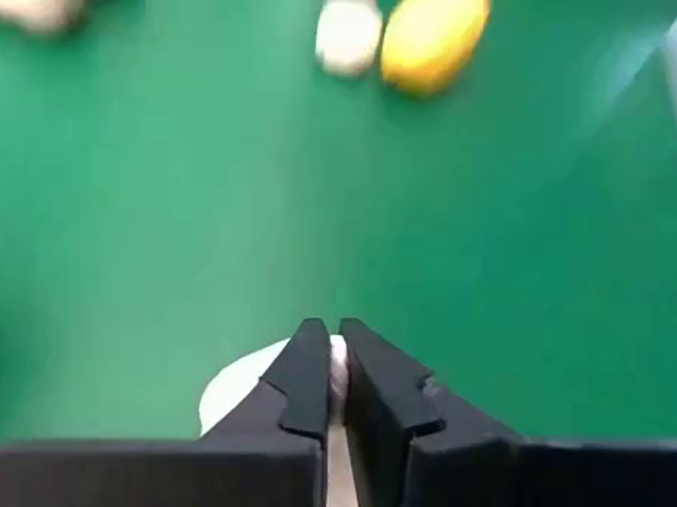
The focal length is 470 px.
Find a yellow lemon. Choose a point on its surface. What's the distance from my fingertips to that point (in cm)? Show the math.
Where the fingertips would meet: pixel (333, 349), depth ~ 11.0 cm
Yellow lemon: pixel (436, 26), depth ~ 25.5 cm
Ahead = object depth - fingertip depth = 25.5 - 11.0 = 14.5 cm
Right of the fingertips ~ 7.0 cm
Down from the fingertips ~ -15.0 cm
Total distance = sqrt(ahead**2 + right**2 + down**2) = sqrt(14.5**2 + 7.0**2 + (-15.0)**2) = 22.0 cm
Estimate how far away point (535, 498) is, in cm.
3.6
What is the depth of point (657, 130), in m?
0.289
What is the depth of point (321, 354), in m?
0.085
